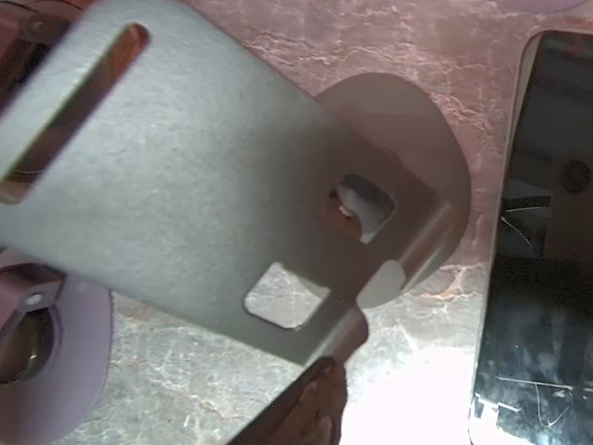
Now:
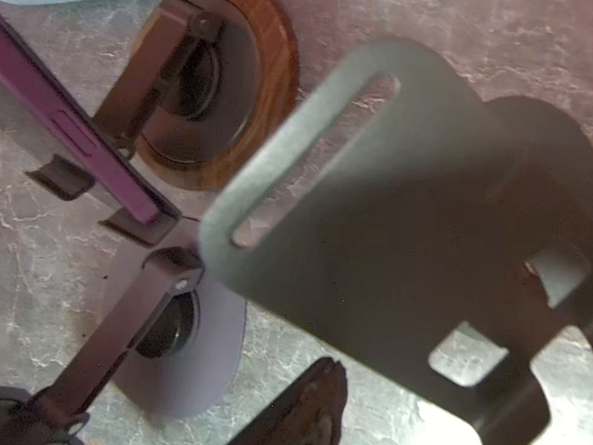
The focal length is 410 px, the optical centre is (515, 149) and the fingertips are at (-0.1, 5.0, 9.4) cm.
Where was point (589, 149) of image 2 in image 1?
[438, 115]
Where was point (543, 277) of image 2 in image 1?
[361, 220]
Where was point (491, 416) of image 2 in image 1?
[317, 349]
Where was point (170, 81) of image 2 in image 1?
[5, 88]
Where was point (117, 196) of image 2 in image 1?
out of view
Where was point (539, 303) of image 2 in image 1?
[353, 242]
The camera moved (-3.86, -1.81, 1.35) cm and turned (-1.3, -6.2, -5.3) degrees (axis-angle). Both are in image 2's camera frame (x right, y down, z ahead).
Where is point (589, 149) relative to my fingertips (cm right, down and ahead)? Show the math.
Same point in image 1: (438, 115)
Lens distortion: small
Without the rotation = (438, 115) rotated by (1.3, 6.2, 5.3) degrees = (487, 101)
Disparity in x = 487 - 589 = -102 px
Pixels from centre = 487 - 515 = -28 px
Depth = (focal length · move right - pixels from centre · move ahead) / disparity = (410 · (-3.86) - (-28) · 1.35) / (-102) = (-1582.6 - (-37.8)) / (-102) = -1544.8 / (-102) = 15.1 cm
Right of the camera = (x - centre x) · depth / focal length = (589 - 515) · 15.1 / 410 = 2.7 cm
Down from the camera = (y - centre y) · depth / focal length = (149 - 149) · 15.1 / 410 = 0.0 cm
Offset = (right, down, depth) - fingertips = (2.7, 0.0, 15.1) - (-0.1, 5.0, 9.4) = (2.8, -5.0, 5.7) cm
Between the fingers? no
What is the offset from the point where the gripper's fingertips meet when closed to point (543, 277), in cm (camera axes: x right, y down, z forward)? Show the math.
Same point in image 1: (361, 220)
Lens distortion: small
Without the rotation = (361, 220) rotated by (1.3, 6.2, 5.3) degrees = (405, 196)
Disparity in x = 405 - 543 = -138 px
Pixels from centre = 405 - 515 = -110 px
Depth = (focal length · move right - pixels from centre · move ahead) / disparity = (410 · (-3.86) - (-110) · 1.35) / (-138) = (-1582.6 - (-148.5)) / (-138) = -1434.1 / (-138) = 10.4 cm
Right of the camera ≈ 0.7 cm
Down from the camera ≈ 3.0 cm
Offset = (right, down, depth) - fingertips = (0.7, 3.0, 10.4) - (-0.1, 5.0, 9.4) = (0.8, -2.0, 1.0) cm
Between the fingers? no
